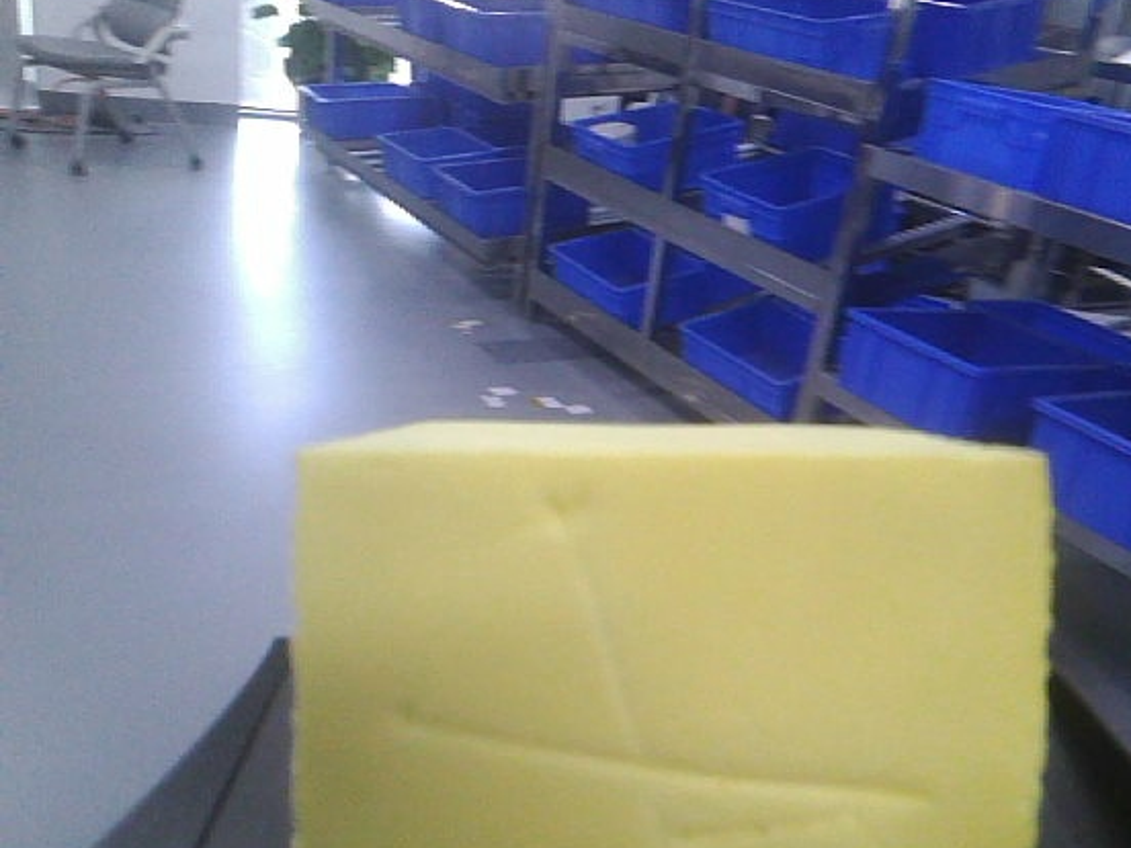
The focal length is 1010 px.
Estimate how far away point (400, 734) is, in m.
0.081
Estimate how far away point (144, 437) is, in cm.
216.7
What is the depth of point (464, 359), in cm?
280.3
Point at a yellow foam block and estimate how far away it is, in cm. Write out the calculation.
Pixel: (666, 687)
Endpoints: (295, 686), (1045, 692)
Span in pixels = sqrt((1045 - 295)**2 + (692 - 686)**2) = 750 px
Real span ~ 6.1 cm
Distance = focal length * real span / span in pixels = 1010 * 6.1 / 750 = 8.2 cm
